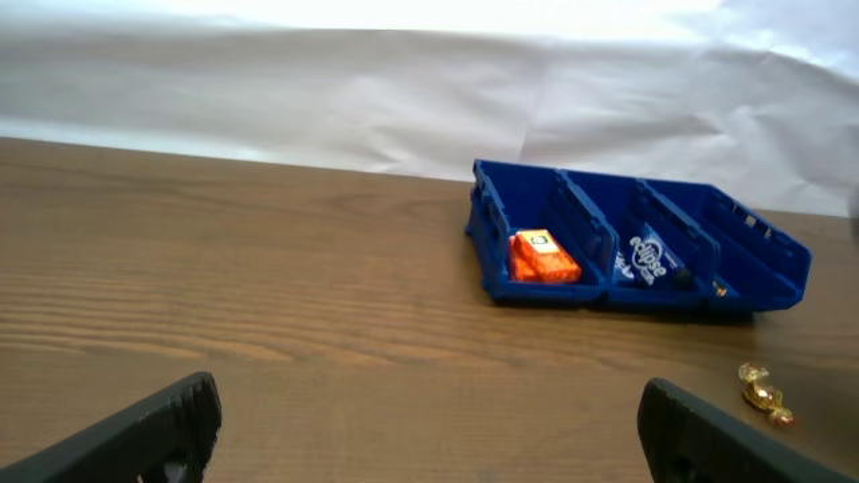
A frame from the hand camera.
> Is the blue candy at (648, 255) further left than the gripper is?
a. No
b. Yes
a
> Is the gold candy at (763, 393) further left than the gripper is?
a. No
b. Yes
a
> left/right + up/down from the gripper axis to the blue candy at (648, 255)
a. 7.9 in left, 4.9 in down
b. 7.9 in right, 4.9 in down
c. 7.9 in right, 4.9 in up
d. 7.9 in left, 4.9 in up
b
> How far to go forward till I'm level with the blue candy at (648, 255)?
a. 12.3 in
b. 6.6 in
a
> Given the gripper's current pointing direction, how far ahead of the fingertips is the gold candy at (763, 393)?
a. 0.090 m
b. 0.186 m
b
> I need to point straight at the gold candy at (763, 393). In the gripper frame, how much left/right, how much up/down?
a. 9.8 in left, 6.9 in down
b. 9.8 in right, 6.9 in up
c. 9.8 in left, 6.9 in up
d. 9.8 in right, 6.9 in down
d
